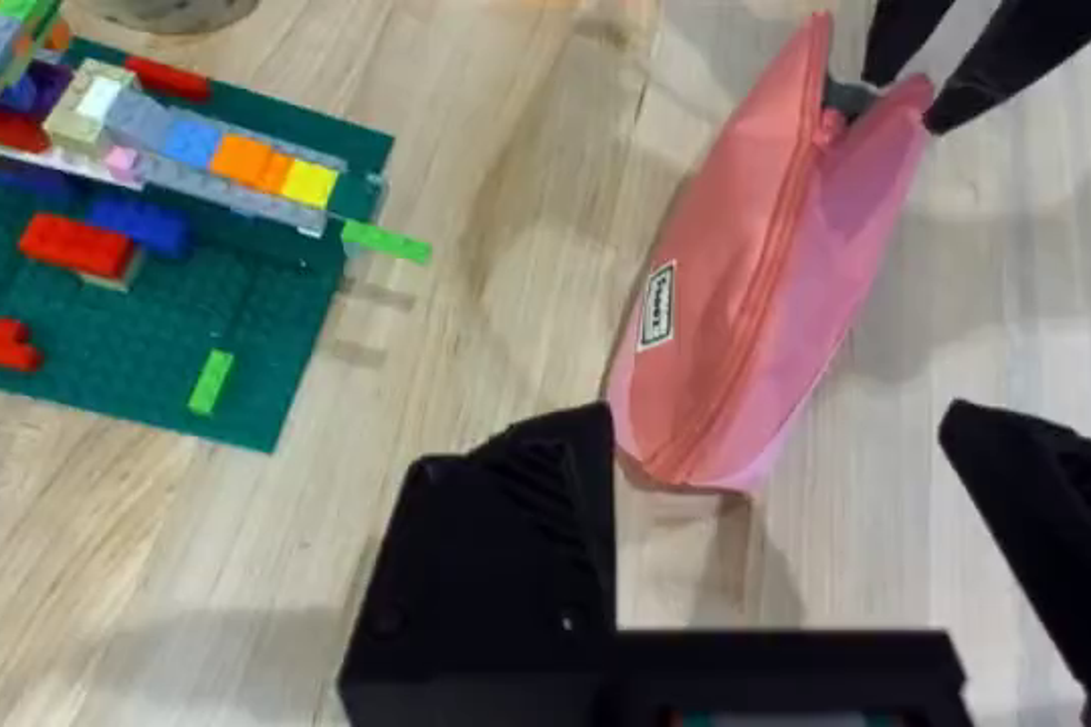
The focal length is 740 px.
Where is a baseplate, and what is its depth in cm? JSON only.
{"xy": [239, 301], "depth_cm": 30.0}
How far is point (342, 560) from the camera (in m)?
0.280
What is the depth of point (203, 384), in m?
0.277
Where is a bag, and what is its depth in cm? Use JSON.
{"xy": [768, 251], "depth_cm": 27.0}
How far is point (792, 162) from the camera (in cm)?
28.1
